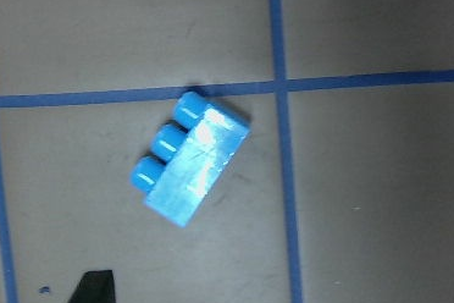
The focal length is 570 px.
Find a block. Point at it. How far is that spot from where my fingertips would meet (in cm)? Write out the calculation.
Where the fingertips would meet: at (291, 280), depth ≈ 16.0 cm
Block: at (193, 150), depth ≈ 43.5 cm
Ahead = object depth - fingertip depth = 43.5 - 16.0 = 27.5 cm
Right of the fingertips ≈ -5.4 cm
Down from the fingertips ≈ -0.1 cm
Straight-line distance = sqrt(ahead^2 + right^2 + down^2) = sqrt(27.5^2 + (-5.4)^2 + (-0.1)^2) = 28.0 cm
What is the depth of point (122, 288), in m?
0.48
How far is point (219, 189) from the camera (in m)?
0.47
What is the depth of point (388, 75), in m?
0.46
